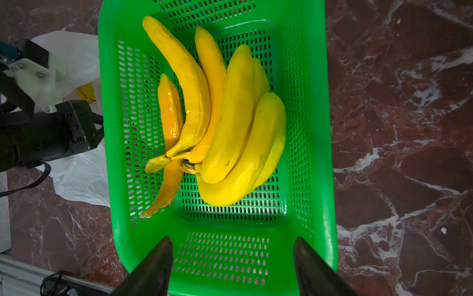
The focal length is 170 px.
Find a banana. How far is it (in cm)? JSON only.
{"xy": [220, 194], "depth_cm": 19.2}
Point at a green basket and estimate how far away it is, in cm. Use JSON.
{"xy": [234, 243], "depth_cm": 24.6}
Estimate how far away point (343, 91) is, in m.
0.229
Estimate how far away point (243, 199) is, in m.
0.266
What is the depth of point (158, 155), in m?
0.276
